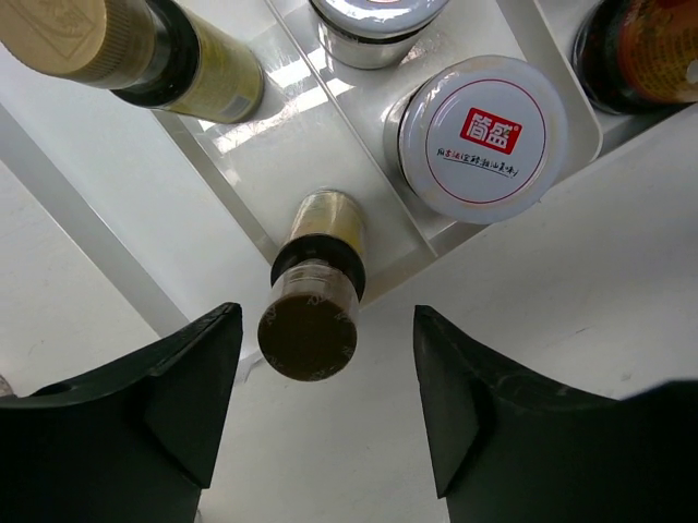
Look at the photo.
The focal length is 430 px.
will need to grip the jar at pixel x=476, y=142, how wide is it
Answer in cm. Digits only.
6.1
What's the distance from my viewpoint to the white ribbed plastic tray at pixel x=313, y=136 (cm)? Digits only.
24.8
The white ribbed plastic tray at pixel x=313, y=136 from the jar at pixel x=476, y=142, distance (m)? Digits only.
0.116
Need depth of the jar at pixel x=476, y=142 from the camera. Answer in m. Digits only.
0.157
